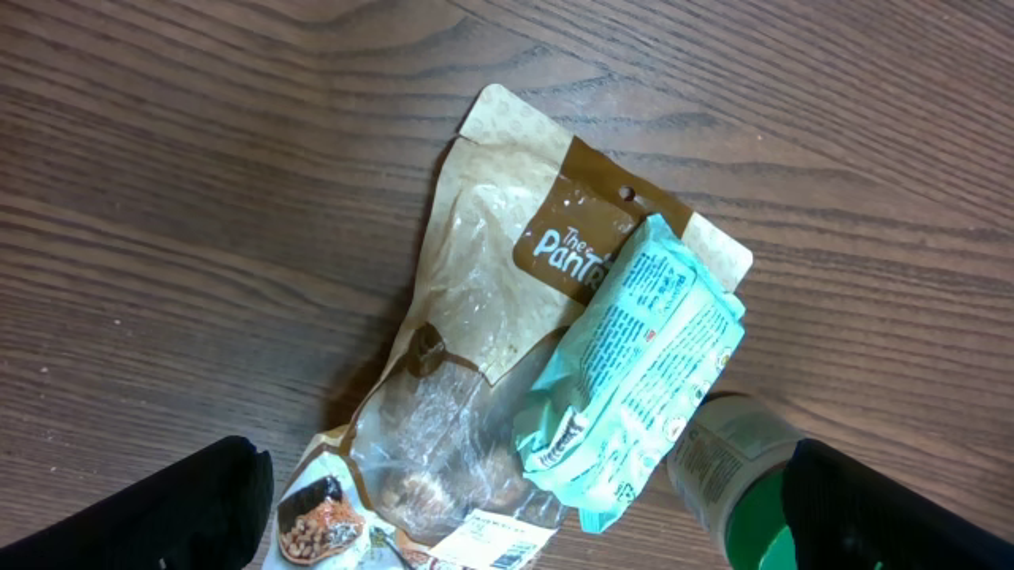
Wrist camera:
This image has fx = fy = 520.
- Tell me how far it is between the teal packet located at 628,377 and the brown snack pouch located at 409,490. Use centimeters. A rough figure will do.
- My estimate is 11cm.
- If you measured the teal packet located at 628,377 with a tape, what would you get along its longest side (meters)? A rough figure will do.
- I make the teal packet located at 628,377 about 0.12m.
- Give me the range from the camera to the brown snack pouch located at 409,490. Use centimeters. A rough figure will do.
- Its depth is about 23cm.
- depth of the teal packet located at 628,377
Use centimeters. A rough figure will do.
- I'd estimate 21cm.
